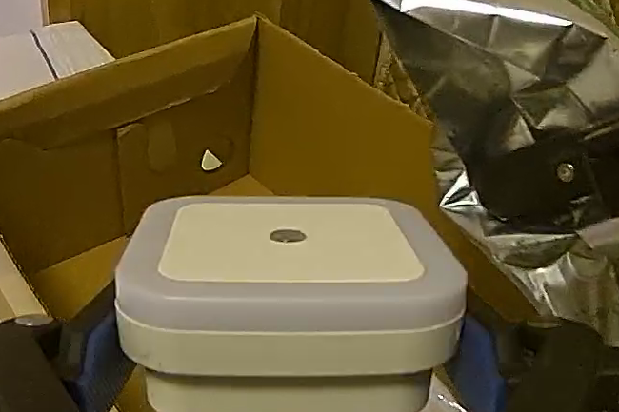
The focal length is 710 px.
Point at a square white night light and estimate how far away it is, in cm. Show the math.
Pixel: (289, 291)
Endpoints: (116, 309), (464, 312)
Size in the image = sqrt((464 - 116)^2 + (312 - 309)^2) = 348 px
Real size: about 5.7 cm
Depth = focal length * real size / size in the image = 710 * 5.7 / 348 = 11.6 cm
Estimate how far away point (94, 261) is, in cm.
42.9
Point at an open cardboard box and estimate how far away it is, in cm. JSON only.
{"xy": [40, 177], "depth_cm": 38.0}
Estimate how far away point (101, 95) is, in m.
0.381
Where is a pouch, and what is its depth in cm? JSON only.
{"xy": [499, 81], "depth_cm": 18.4}
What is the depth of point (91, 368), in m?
0.103
